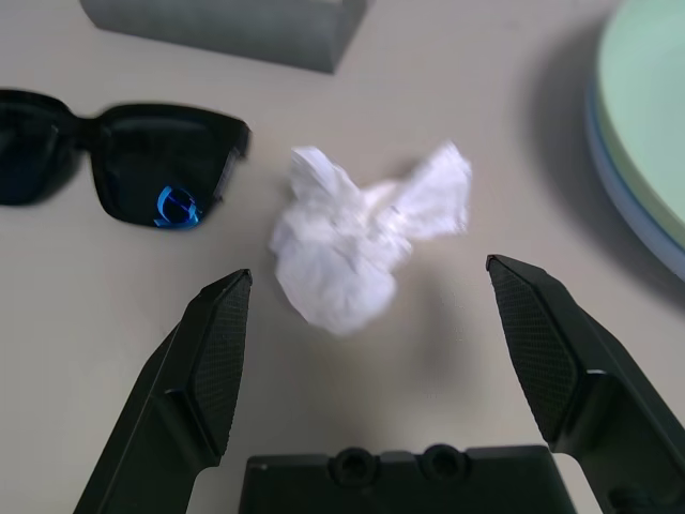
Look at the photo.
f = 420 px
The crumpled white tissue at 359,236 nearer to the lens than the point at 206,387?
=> No.
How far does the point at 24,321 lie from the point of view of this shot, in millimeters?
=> 168 mm.
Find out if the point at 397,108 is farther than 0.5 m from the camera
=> No.
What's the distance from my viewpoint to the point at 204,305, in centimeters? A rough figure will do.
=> 10 cm.
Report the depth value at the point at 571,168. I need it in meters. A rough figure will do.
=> 0.19 m.
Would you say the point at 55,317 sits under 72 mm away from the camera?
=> No.
